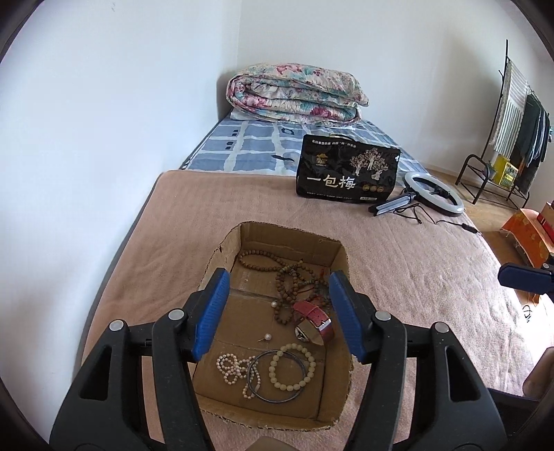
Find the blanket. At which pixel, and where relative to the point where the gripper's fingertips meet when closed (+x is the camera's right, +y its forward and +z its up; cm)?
(415, 277), offset (26.5, 20.8, -7.7)

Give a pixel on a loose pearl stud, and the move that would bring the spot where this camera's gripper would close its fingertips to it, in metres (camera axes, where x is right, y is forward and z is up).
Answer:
(266,336), offset (-0.014, 0.113, -0.115)

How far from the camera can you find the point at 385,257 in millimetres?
373

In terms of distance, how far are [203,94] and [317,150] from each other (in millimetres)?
585

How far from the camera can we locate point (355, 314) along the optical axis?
8.0 centimetres

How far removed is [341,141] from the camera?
41.8cm

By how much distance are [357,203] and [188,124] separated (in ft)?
1.936

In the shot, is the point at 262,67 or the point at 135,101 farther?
the point at 262,67

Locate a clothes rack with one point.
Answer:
[512, 138]

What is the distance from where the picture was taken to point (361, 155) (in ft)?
1.412

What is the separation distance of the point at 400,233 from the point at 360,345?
444 mm

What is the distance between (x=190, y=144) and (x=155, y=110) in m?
0.278

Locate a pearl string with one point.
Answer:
[230, 368]

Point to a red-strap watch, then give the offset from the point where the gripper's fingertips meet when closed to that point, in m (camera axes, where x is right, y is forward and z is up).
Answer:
(313, 321), offset (0.039, 0.084, -0.078)

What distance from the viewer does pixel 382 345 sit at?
6.0 cm

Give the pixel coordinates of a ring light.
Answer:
(434, 194)

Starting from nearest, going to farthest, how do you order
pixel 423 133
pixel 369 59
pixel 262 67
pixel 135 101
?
pixel 135 101
pixel 262 67
pixel 369 59
pixel 423 133

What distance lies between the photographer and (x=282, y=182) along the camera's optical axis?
534mm

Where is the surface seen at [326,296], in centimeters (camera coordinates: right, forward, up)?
(7.1, 29.4, -11.3)

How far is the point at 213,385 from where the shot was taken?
0.607 feet

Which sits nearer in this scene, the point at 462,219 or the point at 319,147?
the point at 319,147

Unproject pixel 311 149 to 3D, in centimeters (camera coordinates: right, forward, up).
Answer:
(7.1, 43.2, 14.7)

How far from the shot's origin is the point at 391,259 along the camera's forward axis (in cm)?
37.0
